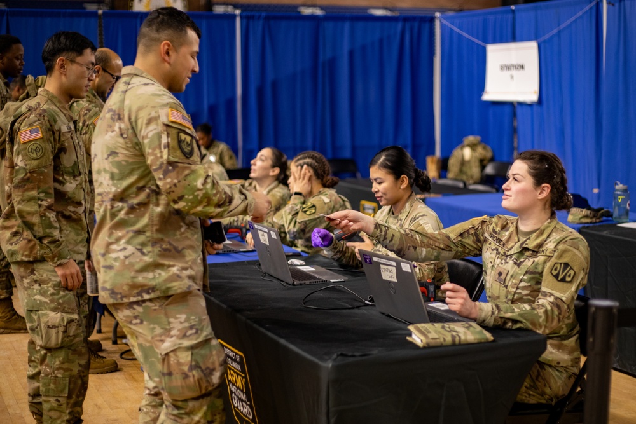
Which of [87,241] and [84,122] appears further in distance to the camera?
[84,122]

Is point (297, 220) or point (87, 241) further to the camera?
point (297, 220)

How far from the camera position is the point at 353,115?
9.16 meters

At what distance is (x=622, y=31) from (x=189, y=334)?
6001 millimetres

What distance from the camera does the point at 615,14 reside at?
684 centimetres

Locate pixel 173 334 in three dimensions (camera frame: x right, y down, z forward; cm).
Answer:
(-41, 35, 208)

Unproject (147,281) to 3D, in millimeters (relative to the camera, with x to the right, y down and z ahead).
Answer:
(-480, 195, 2064)

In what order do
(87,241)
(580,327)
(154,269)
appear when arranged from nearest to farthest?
(154,269)
(580,327)
(87,241)

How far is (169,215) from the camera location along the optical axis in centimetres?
208

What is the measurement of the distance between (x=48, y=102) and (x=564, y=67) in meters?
6.05

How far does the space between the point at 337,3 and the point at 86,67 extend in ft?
23.6

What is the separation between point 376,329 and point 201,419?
584mm

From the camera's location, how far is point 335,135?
360 inches

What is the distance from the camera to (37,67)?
7812 mm

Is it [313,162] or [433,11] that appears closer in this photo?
[313,162]

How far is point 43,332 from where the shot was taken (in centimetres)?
281

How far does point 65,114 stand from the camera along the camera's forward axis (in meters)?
2.90

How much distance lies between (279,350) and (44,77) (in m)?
1.87

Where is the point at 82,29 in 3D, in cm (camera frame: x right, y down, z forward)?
(-252, -196, 789)

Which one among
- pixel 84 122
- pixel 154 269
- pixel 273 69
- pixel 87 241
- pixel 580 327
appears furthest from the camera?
pixel 273 69

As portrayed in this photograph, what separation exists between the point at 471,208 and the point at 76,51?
325 cm

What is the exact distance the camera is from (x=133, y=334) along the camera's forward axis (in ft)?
7.25

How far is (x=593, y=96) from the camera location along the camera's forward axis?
719cm
